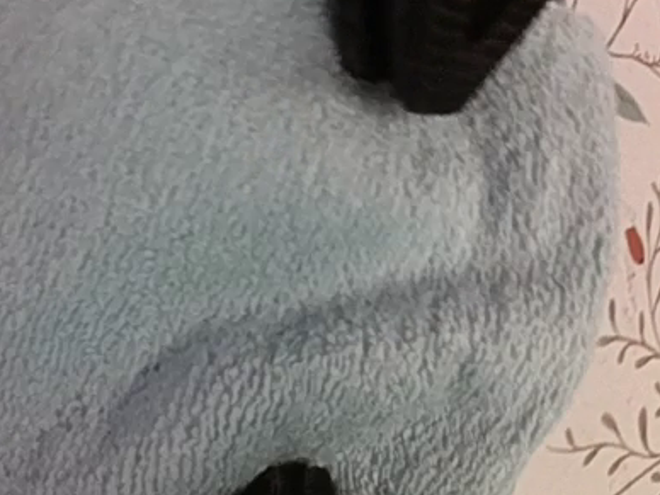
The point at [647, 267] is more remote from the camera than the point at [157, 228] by 55 mm.
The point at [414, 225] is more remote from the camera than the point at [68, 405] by 29 mm.
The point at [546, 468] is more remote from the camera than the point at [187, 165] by 30 mm.
